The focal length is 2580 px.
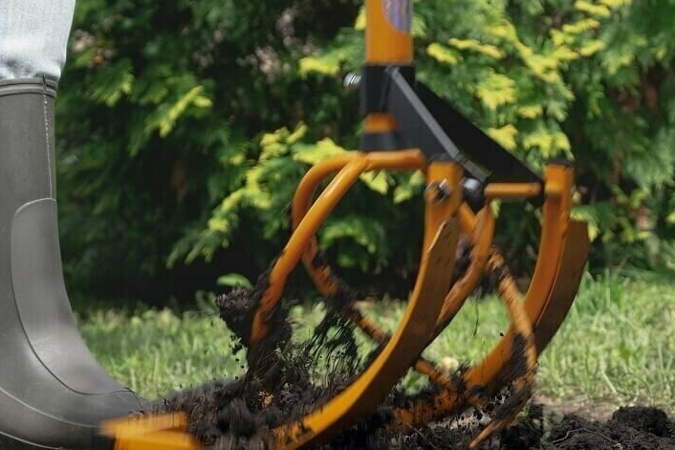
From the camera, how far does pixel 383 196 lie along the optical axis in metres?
9.28

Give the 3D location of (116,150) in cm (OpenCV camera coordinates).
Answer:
(-83, -28, 972)

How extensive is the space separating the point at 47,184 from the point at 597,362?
7.48 ft

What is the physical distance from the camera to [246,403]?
3.52 m

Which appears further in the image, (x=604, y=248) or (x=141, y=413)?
(x=604, y=248)

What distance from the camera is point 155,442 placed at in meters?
3.50

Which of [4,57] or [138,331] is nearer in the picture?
[4,57]

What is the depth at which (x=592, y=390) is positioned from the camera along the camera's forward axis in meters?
5.78

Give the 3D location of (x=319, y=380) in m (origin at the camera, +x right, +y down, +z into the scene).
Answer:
(-0.03, 0.22, 3.65)

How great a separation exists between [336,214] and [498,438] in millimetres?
4944

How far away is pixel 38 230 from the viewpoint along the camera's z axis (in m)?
4.08

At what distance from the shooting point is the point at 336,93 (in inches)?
366

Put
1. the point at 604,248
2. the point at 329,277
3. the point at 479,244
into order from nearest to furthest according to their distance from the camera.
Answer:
the point at 479,244
the point at 329,277
the point at 604,248

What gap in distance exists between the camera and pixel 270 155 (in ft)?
30.0

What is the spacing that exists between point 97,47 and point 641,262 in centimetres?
230

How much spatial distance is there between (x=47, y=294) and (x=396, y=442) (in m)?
0.71

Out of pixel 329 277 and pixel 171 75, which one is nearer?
pixel 329 277

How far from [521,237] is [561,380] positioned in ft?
11.9

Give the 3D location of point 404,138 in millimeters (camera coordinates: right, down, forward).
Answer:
(93, -119, 3568)

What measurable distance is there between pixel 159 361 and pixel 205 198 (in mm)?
3089

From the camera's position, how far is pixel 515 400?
3290 millimetres

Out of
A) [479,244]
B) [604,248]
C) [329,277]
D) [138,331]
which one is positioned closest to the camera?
[479,244]

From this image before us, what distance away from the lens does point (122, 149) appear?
9.81 metres
